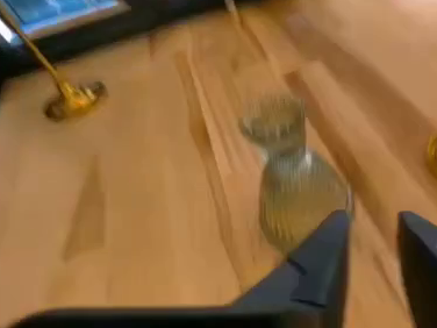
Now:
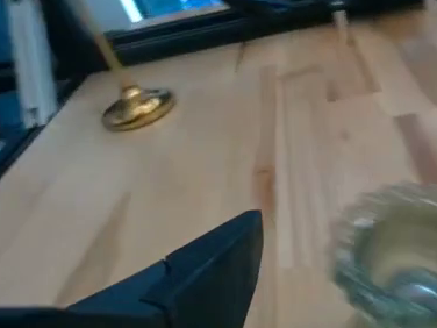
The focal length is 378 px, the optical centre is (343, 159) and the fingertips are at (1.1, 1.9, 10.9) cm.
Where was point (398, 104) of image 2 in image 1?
[284, 65]
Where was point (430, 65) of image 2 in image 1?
[305, 34]
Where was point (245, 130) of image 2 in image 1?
[175, 103]
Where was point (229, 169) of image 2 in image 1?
[171, 131]
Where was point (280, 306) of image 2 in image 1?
[228, 194]
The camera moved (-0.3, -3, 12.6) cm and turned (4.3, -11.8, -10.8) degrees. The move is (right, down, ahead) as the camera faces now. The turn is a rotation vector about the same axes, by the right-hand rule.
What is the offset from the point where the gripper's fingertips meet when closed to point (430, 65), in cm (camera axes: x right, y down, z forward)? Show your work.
Same point in image 1: (305, 34)
Lens distortion: small
Without the rotation = (305, 34) rotated by (-4.3, 11.8, 10.8) degrees = (404, 66)
Disparity in x = 404 − 430 = -26 px
Pixels from centre = 404 − 343 = 61 px
Depth = (focal length × move right − pixels from centre × move ahead) ÷ disparity = (378 × (-0.3) − 61 × 12.6) ÷ (-26) = (-113.4 − 768.6) ÷ (-26) = -882 ÷ (-26) = 33.9 cm
Right of the camera = (x − centre x) × depth ÷ focal length = (430 − 343) × 33.9 ÷ 378 = 7.8 cm
Down from the camera = (y − centre y) × depth ÷ focal length = (65 − 159) × 33.9 ÷ 378 = -8.4 cm
Offset = (right, down, depth) − fingertips = (7.8, -8.4, 33.9) − (1.1, 1.9, 10.9) = (6.7, -10.3, 23.0) cm
Is that point where the fingertips would close? no
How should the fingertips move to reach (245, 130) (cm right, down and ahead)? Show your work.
Same point in image 1: (175, 103)
Lens distortion: small
Without the rotation = (175, 103) rotated by (-4.3, 11.8, 10.8) degrees = (272, 113)
Disparity in x = 272 − 245 = 27 px
Pixels from centre = 272 − 343 = -71 px
Depth = (focal length × move right − pixels from centre × move ahead) ÷ disparity = (378 × (-0.3) − (-71) × 12.6) ÷ 27 = (-113.4 − (-894.6)) ÷ 27 = 781.2 ÷ 27 = 28.9 cm
Right of the camera = (x − centre x) × depth ÷ focal length = (245 − 343) × 28.9 ÷ 378 = -7.5 cm
Down from the camera = (y − centre y) × depth ÷ focal length = (130 − 159) × 28.9 ÷ 378 = -2.2 cm
Offset = (right, down, depth) − fingertips = (-7.5, -2.2, 28.9) − (1.1, 1.9, 10.9) = (-8.6, -4.1, 18.0) cm
Is that point where the fingertips would close? no
